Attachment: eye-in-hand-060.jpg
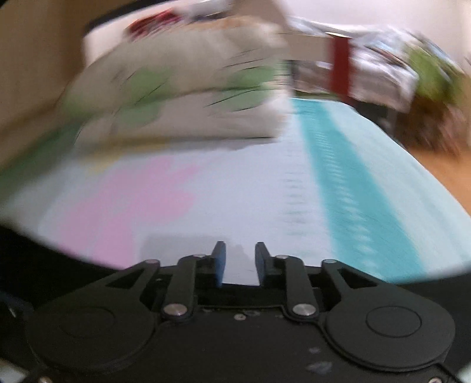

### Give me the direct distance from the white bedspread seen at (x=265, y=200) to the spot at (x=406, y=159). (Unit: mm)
324

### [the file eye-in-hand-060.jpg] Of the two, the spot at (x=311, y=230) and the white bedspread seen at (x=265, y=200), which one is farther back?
white bedspread seen at (x=265, y=200)

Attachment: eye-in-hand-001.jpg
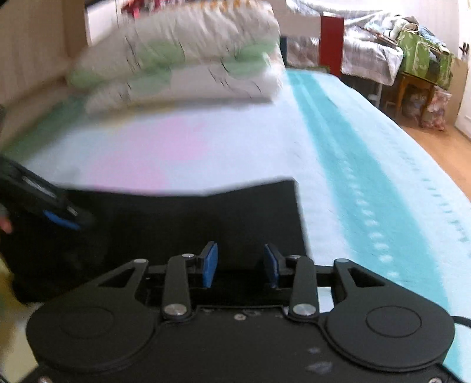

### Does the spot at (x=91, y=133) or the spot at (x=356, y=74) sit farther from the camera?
spot at (x=356, y=74)

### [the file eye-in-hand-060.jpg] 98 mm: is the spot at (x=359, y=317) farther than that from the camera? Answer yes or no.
No.

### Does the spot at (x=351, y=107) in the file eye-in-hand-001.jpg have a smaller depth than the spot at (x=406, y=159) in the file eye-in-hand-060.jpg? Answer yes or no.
No.

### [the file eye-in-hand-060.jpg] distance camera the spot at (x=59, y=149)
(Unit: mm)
578

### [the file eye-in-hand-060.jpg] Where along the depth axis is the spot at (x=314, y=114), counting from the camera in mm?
561

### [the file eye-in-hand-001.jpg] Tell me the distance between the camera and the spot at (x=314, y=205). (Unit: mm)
253

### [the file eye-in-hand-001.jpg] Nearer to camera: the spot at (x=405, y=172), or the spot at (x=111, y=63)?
spot at (x=405, y=172)

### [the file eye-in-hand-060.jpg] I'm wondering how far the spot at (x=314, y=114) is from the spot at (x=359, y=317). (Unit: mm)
603

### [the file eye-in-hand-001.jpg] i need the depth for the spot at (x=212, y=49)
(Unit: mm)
449

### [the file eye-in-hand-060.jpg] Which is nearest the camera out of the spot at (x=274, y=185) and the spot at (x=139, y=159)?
spot at (x=274, y=185)

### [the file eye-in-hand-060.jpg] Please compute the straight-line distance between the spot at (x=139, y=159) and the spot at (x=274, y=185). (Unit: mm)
276

